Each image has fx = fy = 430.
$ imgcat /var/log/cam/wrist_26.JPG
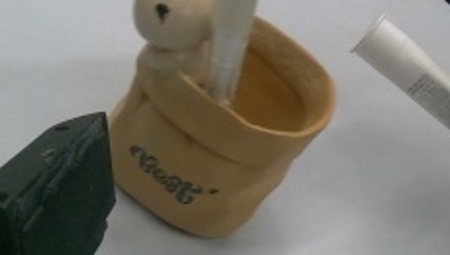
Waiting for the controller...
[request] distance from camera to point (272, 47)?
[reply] Roughly 19.3 centimeters
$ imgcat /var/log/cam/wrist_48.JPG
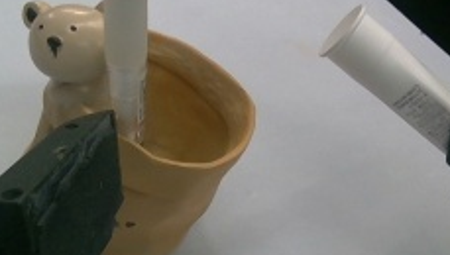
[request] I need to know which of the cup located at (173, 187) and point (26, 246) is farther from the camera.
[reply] The cup located at (173, 187)
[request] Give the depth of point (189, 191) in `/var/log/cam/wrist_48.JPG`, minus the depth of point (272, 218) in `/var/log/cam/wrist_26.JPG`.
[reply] -6.7 centimeters
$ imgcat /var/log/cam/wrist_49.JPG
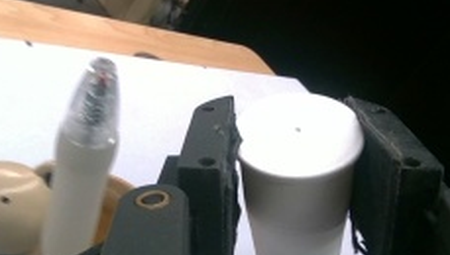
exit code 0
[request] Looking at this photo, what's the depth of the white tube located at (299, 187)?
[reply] Roughly 9.1 centimeters
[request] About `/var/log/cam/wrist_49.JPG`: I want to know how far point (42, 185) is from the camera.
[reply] Roughly 11.9 centimeters
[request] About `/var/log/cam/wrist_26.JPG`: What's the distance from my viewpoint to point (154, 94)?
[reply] Roughly 15.5 centimeters
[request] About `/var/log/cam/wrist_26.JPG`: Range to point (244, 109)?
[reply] Roughly 22.0 centimeters
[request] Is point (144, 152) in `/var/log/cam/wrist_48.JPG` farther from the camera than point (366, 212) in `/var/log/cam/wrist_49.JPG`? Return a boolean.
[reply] True
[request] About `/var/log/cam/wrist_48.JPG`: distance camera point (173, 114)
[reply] Roughly 21.1 centimeters
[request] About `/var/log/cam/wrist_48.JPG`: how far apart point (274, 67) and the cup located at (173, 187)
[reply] Roughly 22.5 centimeters
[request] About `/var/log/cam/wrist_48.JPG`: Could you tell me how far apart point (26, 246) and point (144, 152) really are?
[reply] Roughly 7.5 centimeters
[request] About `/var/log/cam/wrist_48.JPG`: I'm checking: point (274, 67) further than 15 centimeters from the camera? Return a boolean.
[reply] True
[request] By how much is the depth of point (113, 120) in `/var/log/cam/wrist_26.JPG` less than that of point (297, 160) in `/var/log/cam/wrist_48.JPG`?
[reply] 10.1 centimeters
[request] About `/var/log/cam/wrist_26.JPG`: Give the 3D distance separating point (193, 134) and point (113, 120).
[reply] Roughly 4.8 centimeters
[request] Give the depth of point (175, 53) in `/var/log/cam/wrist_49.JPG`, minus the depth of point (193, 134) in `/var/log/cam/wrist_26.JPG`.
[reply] 37.2 centimeters
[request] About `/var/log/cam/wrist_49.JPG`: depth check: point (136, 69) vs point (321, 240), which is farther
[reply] Point (136, 69)
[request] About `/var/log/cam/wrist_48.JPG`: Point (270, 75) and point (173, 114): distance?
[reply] Roughly 15.0 centimeters
